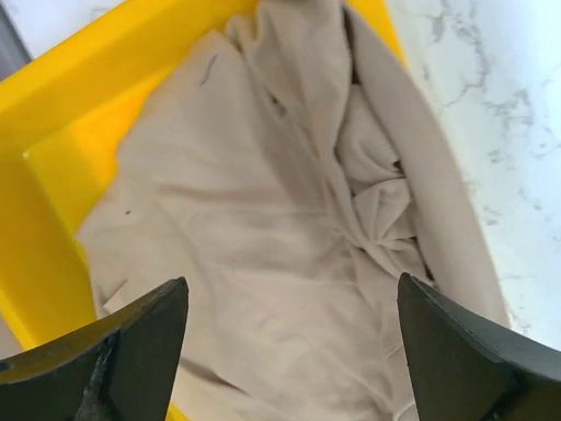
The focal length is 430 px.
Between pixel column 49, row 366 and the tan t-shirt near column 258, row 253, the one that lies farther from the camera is the tan t-shirt near column 258, row 253.
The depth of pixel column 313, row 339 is 255 mm.
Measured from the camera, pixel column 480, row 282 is 167 mm away.
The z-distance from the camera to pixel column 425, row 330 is 115 mm.
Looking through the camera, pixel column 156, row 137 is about 239 mm away.
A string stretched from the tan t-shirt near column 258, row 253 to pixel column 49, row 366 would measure 177 mm.
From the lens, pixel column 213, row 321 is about 266 mm away.
